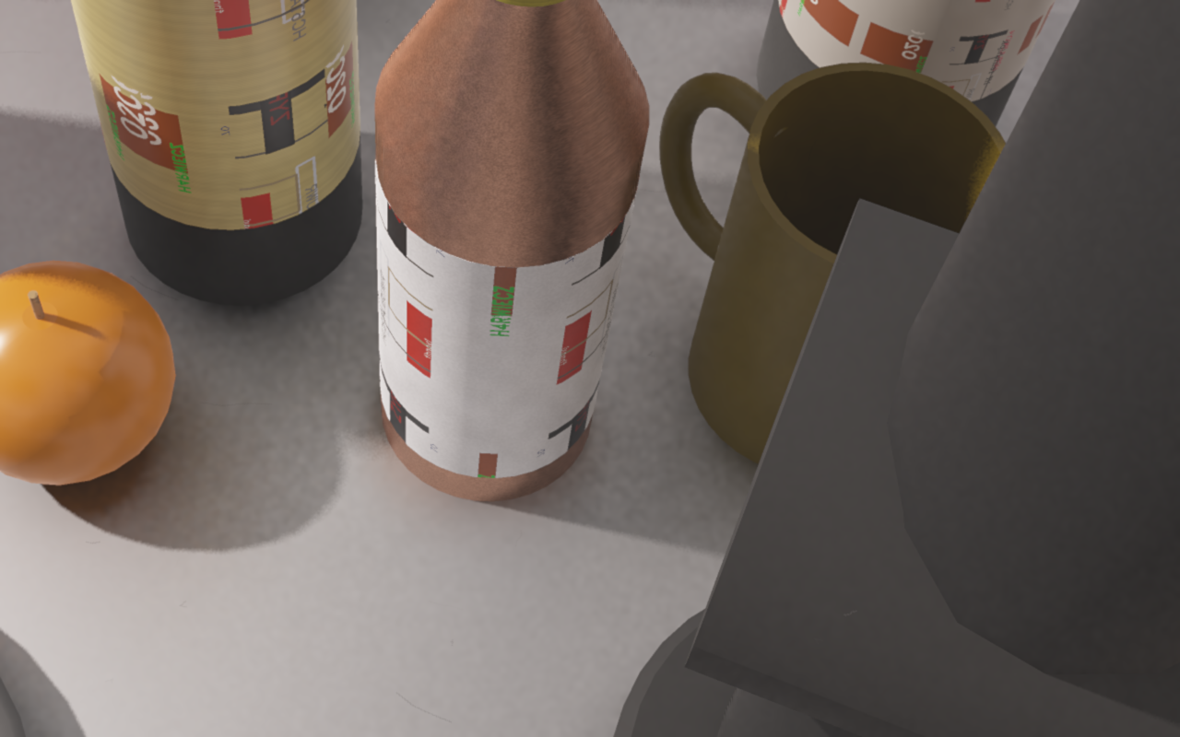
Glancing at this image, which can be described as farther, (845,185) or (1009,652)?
(845,185)

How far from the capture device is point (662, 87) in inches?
22.89

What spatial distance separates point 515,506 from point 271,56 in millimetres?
149

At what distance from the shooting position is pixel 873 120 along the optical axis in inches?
18.44

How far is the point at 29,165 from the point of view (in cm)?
53.8

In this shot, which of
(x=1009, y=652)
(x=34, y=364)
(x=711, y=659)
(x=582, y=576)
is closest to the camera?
(x=1009, y=652)

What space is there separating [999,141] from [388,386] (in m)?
0.181

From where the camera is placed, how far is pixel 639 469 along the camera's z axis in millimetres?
500

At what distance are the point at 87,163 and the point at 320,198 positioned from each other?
0.099 meters

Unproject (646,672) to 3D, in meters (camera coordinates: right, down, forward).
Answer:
(0.015, 0.079, 0.431)

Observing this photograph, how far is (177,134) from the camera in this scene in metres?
0.448

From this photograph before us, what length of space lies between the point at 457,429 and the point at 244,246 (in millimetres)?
92

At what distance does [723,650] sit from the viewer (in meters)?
0.273

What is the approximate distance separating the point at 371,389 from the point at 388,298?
3.21 inches

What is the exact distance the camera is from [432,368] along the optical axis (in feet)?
1.424

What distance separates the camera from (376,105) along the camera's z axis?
0.382 m

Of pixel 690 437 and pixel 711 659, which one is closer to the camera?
pixel 711 659

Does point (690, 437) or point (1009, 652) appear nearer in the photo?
point (1009, 652)

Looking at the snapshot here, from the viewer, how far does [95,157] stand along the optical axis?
1.777 feet

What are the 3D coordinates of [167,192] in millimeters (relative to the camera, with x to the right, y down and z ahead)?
(-121, -50, 472)

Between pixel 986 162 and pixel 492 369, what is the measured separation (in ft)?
0.479

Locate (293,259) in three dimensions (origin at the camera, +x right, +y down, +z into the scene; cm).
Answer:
(-9.1, -3.3, 50.6)

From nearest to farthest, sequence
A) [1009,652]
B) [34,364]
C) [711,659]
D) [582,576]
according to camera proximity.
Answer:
[1009,652] → [711,659] → [34,364] → [582,576]
